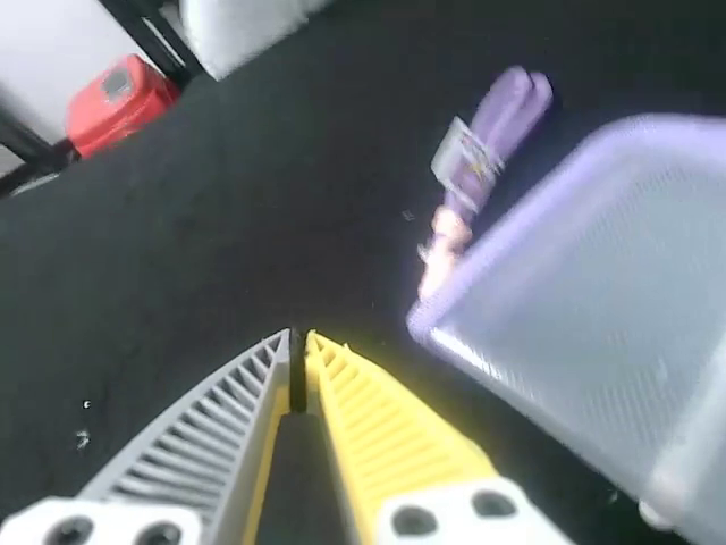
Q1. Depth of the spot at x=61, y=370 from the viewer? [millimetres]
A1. Roughly 331mm from the viewpoint.

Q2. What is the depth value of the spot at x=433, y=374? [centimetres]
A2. The depth is 21.1cm.

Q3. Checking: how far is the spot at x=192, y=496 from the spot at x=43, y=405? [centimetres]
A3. Estimated: 29.7cm.

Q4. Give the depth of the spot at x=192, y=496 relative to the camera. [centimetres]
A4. The camera is 7.7cm from the spot at x=192, y=496.

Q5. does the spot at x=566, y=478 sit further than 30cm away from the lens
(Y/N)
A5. N

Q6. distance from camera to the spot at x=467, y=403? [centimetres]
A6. About 19.7cm from the camera.

